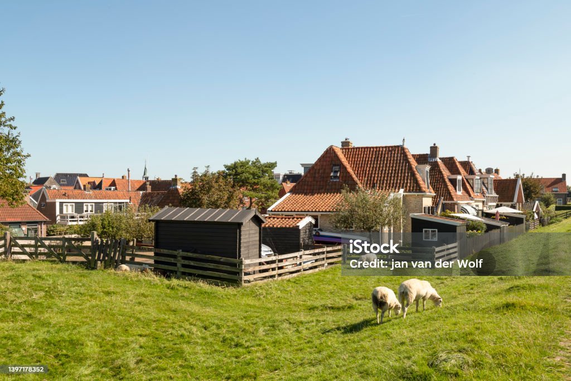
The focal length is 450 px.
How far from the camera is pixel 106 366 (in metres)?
10.1

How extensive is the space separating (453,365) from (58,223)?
57.8 meters

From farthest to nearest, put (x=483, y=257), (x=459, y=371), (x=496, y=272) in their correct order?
(x=483, y=257) → (x=496, y=272) → (x=459, y=371)

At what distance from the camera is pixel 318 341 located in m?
11.0

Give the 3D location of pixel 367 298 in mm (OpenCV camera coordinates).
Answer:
(2971, 3904, 16484)

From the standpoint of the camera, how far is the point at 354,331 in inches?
443

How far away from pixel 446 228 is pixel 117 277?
21.2 m

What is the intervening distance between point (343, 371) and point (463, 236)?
22310 millimetres

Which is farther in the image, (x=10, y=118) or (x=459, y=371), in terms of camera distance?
(x=10, y=118)

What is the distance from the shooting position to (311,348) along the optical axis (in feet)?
34.9

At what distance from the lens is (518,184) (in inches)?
2425

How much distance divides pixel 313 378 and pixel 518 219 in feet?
155

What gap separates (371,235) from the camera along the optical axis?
27672mm

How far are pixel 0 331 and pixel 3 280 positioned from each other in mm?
4826

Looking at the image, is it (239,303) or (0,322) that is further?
(239,303)

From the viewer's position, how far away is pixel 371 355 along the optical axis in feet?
29.6

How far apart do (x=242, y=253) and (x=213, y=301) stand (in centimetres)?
375

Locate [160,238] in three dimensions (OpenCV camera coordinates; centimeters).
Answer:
(-566, 217, 2059)

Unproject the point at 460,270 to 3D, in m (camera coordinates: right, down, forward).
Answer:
(8.75, 3.96, 22.61)

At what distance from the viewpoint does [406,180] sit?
118 feet

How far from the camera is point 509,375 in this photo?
718cm

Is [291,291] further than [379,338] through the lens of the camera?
Yes

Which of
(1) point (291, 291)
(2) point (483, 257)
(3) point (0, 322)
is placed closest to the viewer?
(3) point (0, 322)
